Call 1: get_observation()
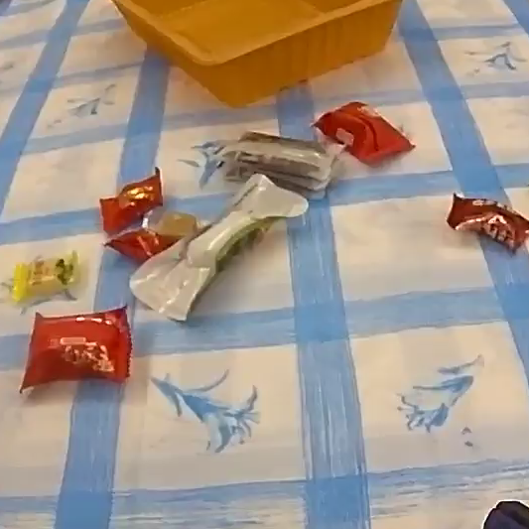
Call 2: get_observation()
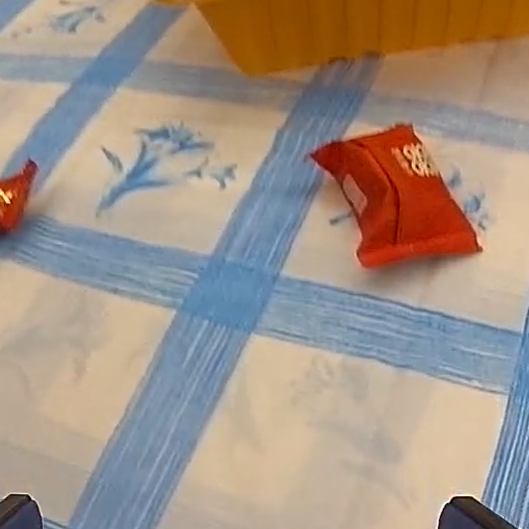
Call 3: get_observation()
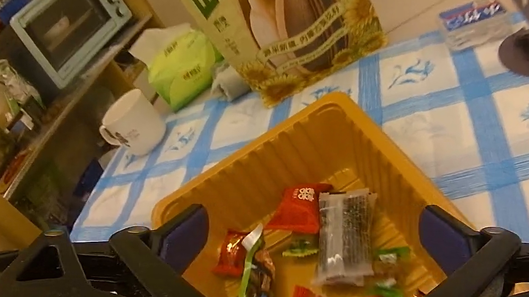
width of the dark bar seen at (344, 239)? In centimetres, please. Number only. 4.0
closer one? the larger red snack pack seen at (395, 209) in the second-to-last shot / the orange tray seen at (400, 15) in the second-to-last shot larger red snack pack
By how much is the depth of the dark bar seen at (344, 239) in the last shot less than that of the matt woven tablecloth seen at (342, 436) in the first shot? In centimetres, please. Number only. 8.4
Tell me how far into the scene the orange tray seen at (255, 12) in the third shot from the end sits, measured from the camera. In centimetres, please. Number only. 70.1
